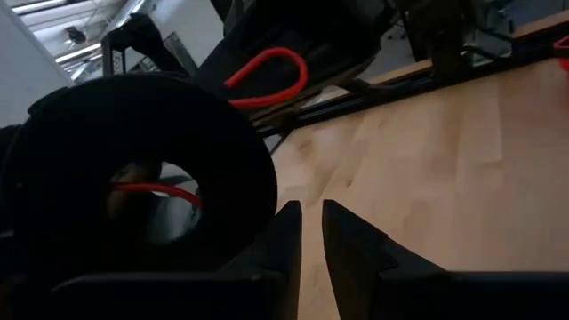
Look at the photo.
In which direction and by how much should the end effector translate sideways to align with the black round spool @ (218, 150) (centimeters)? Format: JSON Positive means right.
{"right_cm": -3.0}

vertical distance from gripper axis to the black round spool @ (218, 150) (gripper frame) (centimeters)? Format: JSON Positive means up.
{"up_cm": 3.0}

